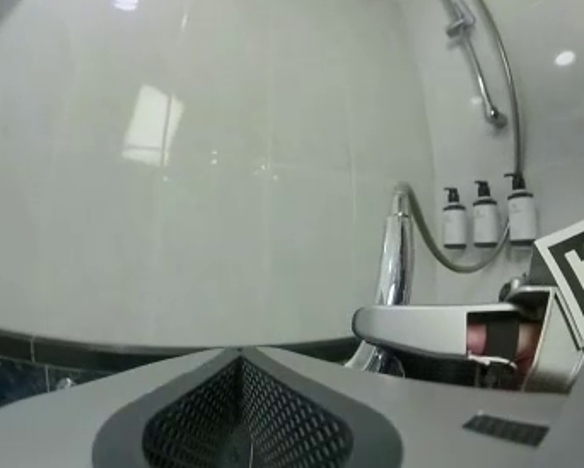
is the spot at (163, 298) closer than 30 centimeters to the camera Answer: Nope
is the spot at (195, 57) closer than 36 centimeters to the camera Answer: Nope
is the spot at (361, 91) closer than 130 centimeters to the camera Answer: Yep
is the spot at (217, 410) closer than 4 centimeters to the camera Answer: Nope
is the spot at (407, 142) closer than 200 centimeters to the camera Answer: Yep
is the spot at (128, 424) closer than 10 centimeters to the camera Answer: Yep
